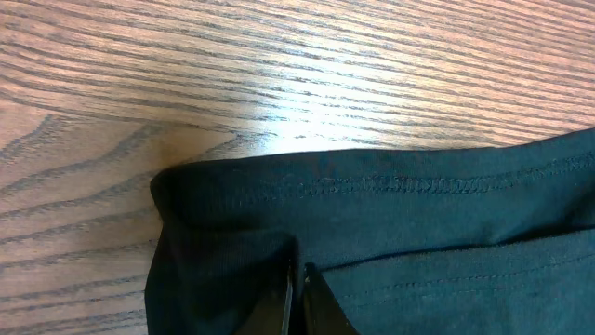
**Question:** In three-dimensional space, how far apart are the spot at (164, 316) and the spot at (130, 124)?
**Answer:** 7.4cm.

**Question:** I want to know how far the spot at (360, 238) is from the camera.
**Answer:** 13.0cm.

**Question:** Range to the spot at (130, 124)?
**Answer:** 11.0cm.

**Question:** Give me the depth of the spot at (79, 279).
**Answer:** 10.9cm.

**Question:** Looking at this photo, what's the depth of the spot at (164, 316)?
**Answer:** 11.5cm.

